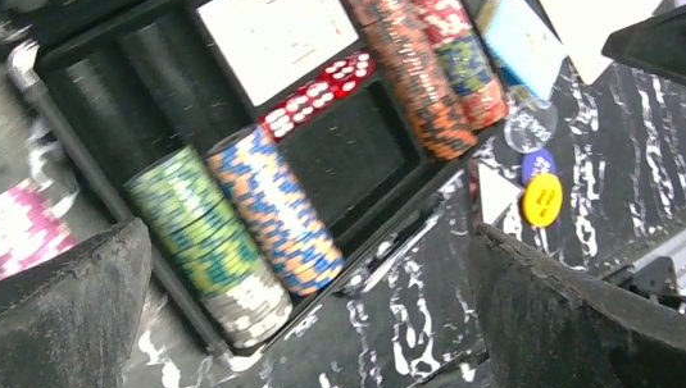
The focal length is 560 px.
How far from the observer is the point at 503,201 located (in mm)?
481

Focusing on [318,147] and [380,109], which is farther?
[380,109]

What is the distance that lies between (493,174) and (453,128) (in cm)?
10.1

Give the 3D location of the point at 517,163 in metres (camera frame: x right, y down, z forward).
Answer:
(0.155, -0.028, 0.501)

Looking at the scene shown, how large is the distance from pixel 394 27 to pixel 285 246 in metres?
0.16

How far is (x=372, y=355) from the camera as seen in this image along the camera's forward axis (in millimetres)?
407

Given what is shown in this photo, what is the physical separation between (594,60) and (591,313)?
549 millimetres

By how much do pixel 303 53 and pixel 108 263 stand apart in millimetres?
252

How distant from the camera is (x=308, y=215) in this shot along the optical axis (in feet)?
1.06

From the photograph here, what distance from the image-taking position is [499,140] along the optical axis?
486 millimetres

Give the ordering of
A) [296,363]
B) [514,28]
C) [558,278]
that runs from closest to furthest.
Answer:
[558,278] < [296,363] < [514,28]

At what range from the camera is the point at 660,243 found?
2.120 feet

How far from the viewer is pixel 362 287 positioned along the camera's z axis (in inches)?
15.55

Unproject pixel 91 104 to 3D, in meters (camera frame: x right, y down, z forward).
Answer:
(-0.131, -0.047, 0.280)

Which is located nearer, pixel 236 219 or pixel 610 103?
pixel 236 219

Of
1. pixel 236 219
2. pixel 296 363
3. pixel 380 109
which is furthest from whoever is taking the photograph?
pixel 380 109

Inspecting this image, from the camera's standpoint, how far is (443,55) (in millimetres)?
398

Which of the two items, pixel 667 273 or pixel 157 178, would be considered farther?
pixel 667 273

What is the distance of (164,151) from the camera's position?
0.30 m

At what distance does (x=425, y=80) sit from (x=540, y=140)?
7.00 inches

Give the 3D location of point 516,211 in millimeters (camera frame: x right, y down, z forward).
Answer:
(152, 15, 499)

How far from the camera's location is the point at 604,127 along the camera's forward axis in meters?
0.58

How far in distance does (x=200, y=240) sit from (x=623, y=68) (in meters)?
0.52
